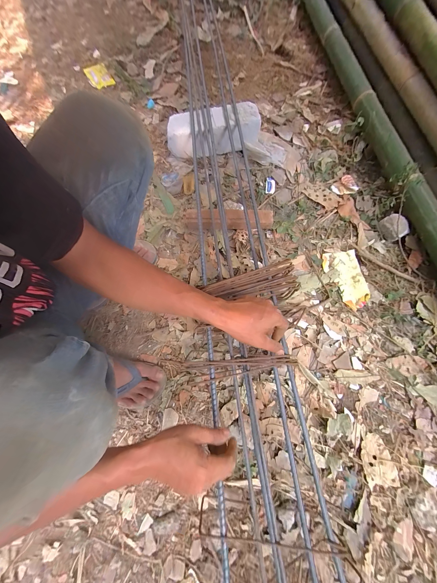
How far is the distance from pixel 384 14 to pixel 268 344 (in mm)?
1324

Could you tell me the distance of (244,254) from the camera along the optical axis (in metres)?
0.620

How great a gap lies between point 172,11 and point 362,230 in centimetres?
152.9

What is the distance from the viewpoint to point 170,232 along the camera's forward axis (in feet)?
2.141

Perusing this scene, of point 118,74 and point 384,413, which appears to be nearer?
point 384,413

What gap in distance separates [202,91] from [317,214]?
68.2 centimetres

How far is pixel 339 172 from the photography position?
70.4 cm

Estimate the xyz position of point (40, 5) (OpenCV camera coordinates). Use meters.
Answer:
(-0.976, -1.566, 1.061)

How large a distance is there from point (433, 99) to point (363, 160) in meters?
0.191

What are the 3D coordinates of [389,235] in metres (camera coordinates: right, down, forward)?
(0.532, -0.175, 0.603)

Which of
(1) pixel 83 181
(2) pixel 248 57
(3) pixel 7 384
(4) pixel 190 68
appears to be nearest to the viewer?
(3) pixel 7 384

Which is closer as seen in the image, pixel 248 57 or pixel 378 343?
pixel 378 343

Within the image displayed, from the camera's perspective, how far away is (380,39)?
0.644 meters

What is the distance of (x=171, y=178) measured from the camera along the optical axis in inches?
26.84

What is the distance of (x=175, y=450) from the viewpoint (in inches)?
11.47

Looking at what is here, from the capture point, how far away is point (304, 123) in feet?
2.576

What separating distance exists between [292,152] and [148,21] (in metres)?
1.137

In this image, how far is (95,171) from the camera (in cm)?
26.6

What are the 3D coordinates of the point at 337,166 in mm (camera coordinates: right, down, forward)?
(438, -462, 716)

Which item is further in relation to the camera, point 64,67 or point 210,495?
point 64,67

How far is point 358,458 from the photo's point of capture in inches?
17.69

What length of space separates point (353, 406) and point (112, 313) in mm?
704

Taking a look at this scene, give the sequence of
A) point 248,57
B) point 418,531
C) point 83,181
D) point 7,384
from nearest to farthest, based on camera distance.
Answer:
point 7,384 < point 83,181 < point 418,531 < point 248,57
